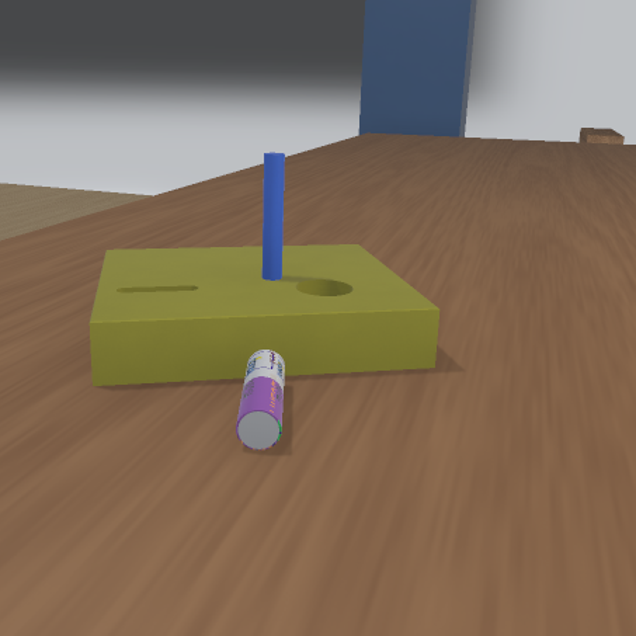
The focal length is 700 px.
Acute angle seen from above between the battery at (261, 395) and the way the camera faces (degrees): 2°
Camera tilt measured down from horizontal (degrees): 19°
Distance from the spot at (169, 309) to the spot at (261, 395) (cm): 6 centimetres
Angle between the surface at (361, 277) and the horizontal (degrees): 0°
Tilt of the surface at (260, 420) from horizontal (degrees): 90°
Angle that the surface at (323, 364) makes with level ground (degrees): 90°
